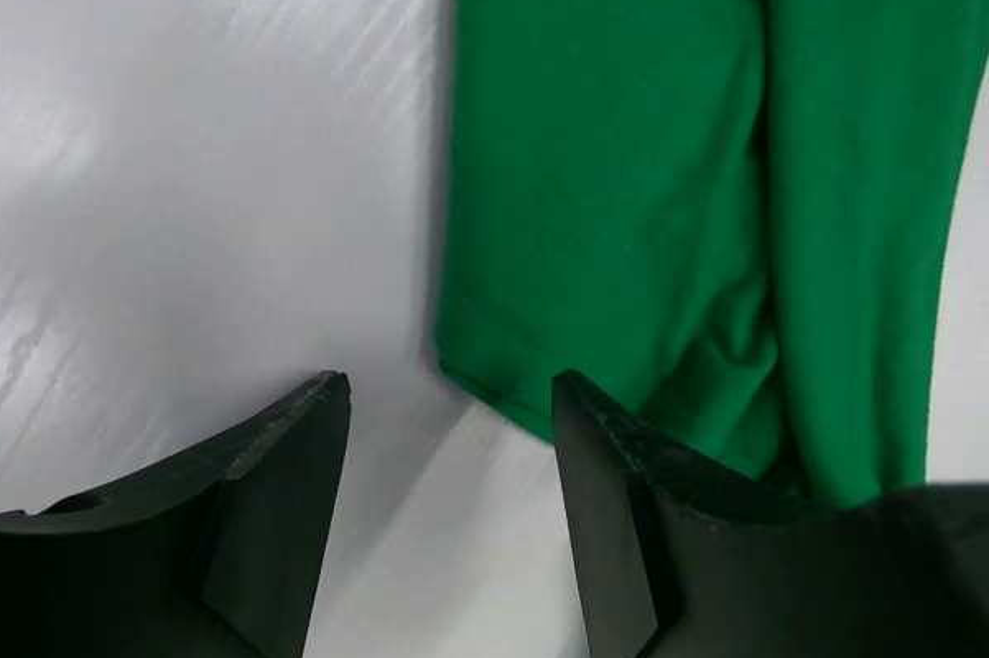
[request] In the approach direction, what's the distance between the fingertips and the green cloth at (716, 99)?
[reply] 0.062 m
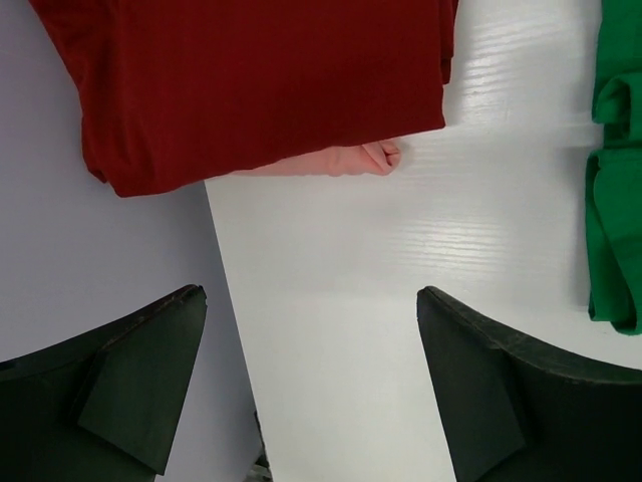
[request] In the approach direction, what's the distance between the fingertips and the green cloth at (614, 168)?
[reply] 0.060 m
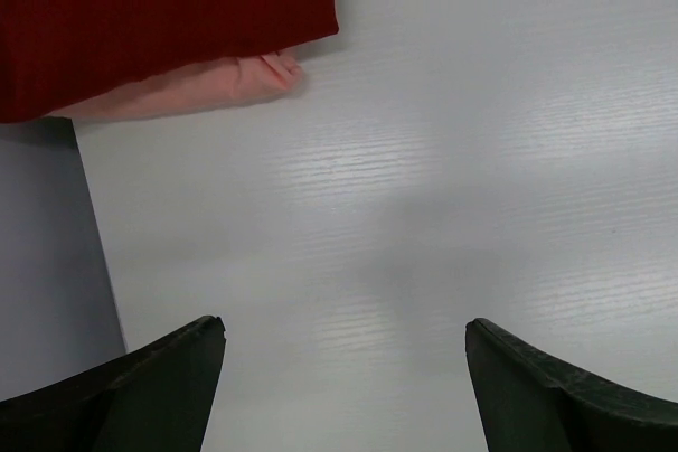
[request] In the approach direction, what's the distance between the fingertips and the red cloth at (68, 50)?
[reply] 0.158 m
